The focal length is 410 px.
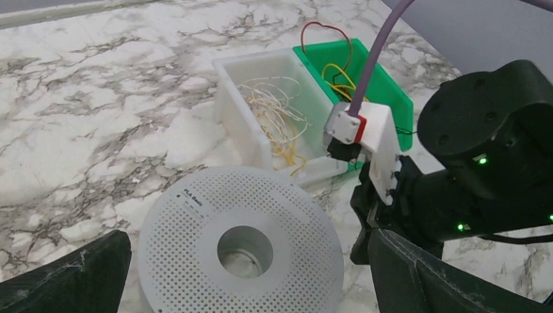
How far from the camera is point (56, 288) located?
0.092 meters

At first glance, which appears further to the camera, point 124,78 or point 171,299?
point 124,78

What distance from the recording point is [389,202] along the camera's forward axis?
318 mm

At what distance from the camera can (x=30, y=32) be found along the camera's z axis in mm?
577

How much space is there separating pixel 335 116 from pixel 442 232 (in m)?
0.120

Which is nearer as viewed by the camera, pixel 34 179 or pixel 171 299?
pixel 171 299

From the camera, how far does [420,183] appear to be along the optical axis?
325 millimetres

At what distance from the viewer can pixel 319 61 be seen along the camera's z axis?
2.006 ft

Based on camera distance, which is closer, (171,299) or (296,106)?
(171,299)

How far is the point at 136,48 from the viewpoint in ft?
2.002

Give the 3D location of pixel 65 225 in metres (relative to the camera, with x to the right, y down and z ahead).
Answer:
(-0.223, 0.073, 0.421)

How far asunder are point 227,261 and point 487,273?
34.6cm

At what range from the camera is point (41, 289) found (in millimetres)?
87

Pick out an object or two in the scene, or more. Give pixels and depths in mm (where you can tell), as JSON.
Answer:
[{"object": "cables", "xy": [336, 72]}, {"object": "green bin", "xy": [388, 90], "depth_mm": 589}, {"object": "spool", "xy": [240, 263], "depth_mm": 433}]

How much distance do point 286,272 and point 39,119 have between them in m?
0.355

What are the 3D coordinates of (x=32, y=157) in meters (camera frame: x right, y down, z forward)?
(-0.278, 0.002, 0.459)

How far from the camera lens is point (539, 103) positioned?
213 millimetres

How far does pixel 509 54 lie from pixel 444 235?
597mm
